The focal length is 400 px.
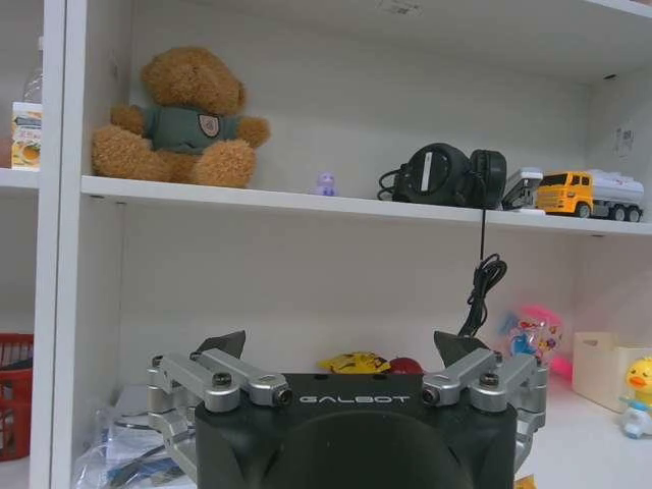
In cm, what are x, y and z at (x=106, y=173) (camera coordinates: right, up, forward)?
(-25.0, 8.6, 46.1)

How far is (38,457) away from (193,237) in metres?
0.366

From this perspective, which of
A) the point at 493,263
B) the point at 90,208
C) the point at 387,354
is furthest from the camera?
the point at 387,354

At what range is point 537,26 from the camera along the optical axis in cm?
67.2

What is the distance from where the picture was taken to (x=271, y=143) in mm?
712

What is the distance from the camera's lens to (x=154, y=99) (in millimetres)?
603

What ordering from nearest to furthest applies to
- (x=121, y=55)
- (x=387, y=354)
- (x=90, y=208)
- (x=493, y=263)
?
(x=90, y=208), (x=493, y=263), (x=121, y=55), (x=387, y=354)

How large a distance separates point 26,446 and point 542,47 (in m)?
1.029

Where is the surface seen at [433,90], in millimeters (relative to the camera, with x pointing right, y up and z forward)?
(224, 315, 793)

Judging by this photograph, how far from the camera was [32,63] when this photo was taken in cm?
60.7

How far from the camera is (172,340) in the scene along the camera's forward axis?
68.6 centimetres

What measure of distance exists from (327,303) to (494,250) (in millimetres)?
384

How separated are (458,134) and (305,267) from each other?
418mm

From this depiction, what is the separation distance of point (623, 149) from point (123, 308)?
1.020m

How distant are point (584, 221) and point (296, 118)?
0.506 meters

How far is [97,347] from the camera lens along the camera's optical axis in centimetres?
52.4

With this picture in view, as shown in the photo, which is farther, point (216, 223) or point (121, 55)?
point (216, 223)

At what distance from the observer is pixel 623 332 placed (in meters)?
0.811

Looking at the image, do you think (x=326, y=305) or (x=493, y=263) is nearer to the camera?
(x=493, y=263)

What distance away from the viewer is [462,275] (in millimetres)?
834

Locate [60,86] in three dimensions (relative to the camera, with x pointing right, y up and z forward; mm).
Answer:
(-273, 169, 413)

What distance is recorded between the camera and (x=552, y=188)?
709mm

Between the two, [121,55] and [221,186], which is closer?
[221,186]
